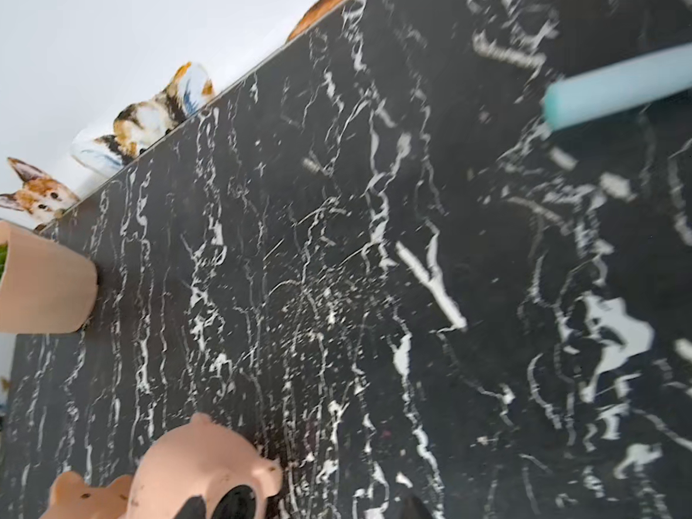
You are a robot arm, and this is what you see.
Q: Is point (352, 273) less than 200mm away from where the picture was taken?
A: No.
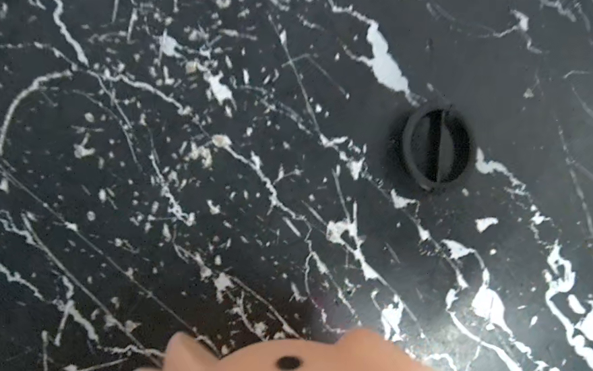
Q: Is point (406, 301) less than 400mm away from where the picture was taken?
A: Yes.
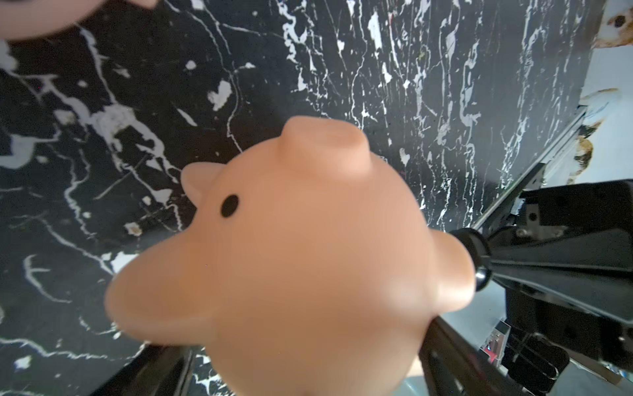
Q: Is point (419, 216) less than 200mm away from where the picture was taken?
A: Yes.
